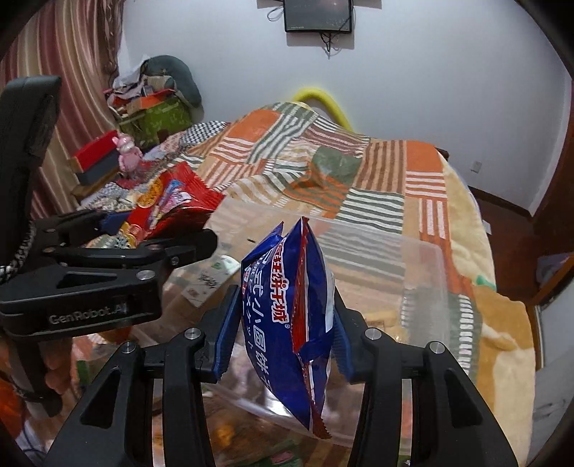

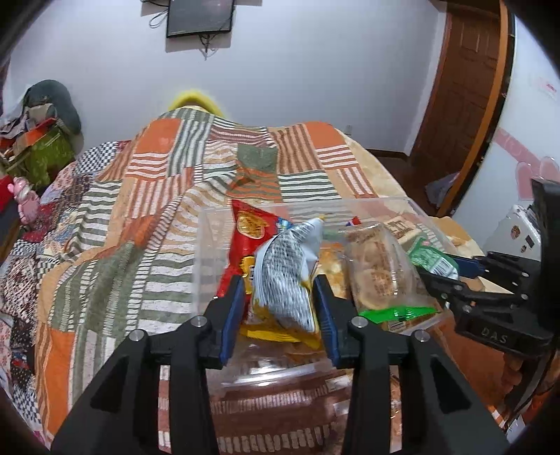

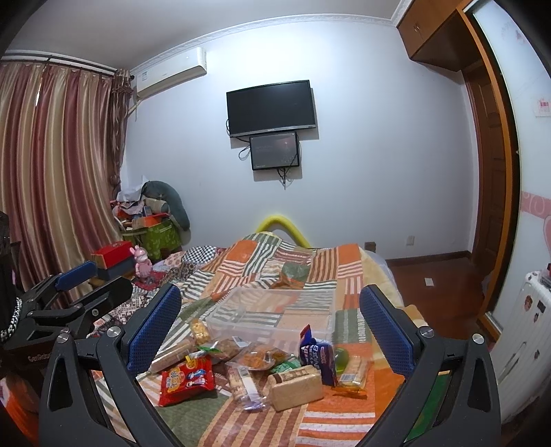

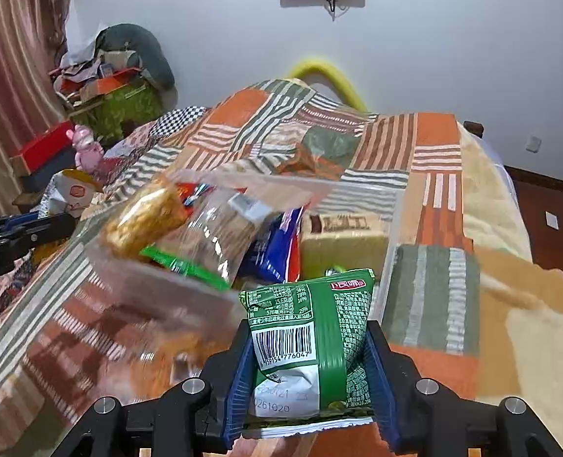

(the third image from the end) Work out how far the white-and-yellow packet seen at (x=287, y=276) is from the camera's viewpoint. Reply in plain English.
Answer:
As far as I can tell, the white-and-yellow packet seen at (x=287, y=276) is 0.109m from the camera.
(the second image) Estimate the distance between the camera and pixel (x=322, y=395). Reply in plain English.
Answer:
The distance from the camera to pixel (x=322, y=395) is 0.134m.
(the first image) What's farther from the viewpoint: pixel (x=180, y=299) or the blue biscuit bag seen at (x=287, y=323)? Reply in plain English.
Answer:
Given pixel (x=180, y=299) and the blue biscuit bag seen at (x=287, y=323), the farther one from the lens is pixel (x=180, y=299).
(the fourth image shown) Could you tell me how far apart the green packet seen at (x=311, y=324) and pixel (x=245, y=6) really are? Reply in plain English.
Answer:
Measured point to point, the green packet seen at (x=311, y=324) and pixel (x=245, y=6) are 1.706m apart.
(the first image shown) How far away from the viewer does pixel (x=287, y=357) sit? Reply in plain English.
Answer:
The distance from the camera to pixel (x=287, y=357) is 0.084m.
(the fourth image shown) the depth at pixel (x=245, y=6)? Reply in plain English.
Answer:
Seen from the camera, pixel (x=245, y=6) lies at a depth of 1.278m.
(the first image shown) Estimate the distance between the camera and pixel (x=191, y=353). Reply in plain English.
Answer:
The camera's distance to pixel (x=191, y=353) comes out to 0.066m.
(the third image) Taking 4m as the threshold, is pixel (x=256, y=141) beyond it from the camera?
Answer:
No.
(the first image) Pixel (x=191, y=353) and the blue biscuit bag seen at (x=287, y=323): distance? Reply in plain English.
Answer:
As the crow flies, pixel (x=191, y=353) to the blue biscuit bag seen at (x=287, y=323) is 0.039m.
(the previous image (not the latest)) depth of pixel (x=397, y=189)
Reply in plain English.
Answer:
From the lens, pixel (x=397, y=189) is about 1.612m away.
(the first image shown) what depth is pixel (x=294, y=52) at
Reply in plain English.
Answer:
In camera coordinates, pixel (x=294, y=52) has a depth of 1.028m.
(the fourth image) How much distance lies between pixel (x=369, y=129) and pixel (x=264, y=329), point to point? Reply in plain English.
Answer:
The straight-line distance between pixel (x=369, y=129) and pixel (x=264, y=329) is 0.652m.
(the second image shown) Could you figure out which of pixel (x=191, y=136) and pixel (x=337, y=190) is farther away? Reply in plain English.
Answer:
For pixel (x=191, y=136) versus pixel (x=337, y=190), the deeper object is pixel (x=191, y=136).
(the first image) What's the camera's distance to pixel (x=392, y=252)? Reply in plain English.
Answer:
From the lens, pixel (x=392, y=252) is about 0.250m away.
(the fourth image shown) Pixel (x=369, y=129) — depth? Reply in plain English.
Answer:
The camera is separated from pixel (x=369, y=129) by 0.657m.
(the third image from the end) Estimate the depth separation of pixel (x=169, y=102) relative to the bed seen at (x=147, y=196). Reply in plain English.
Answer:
Pixel (x=169, y=102) is farther from the camera than the bed seen at (x=147, y=196) by 0.681m.
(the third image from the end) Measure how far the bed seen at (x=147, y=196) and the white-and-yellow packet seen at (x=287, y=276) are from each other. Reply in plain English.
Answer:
The real-world distance between the bed seen at (x=147, y=196) and the white-and-yellow packet seen at (x=287, y=276) is approximately 0.453m.
